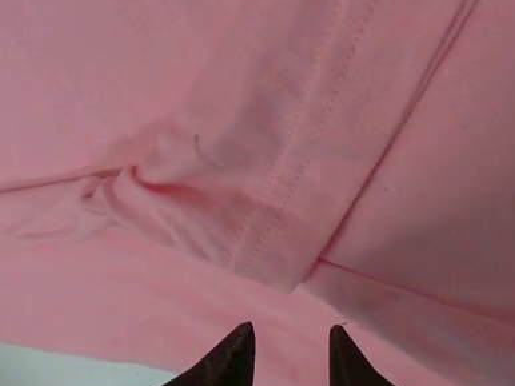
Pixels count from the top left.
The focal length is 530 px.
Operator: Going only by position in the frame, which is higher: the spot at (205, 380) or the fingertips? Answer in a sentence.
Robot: The fingertips are higher in the frame.
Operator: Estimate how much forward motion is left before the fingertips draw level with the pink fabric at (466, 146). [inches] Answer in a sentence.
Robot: Ignoring sideways offset, the pink fabric is ahead of the fingertips along the gripper's axis by 0.9 inches.
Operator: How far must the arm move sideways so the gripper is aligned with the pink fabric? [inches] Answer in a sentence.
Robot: The left-right offset of the pink fabric with respect to the end effector is 1.7 inches right.
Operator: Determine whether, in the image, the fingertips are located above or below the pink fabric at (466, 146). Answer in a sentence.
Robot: The fingertips appear below the pink fabric at (466, 146) in the image.
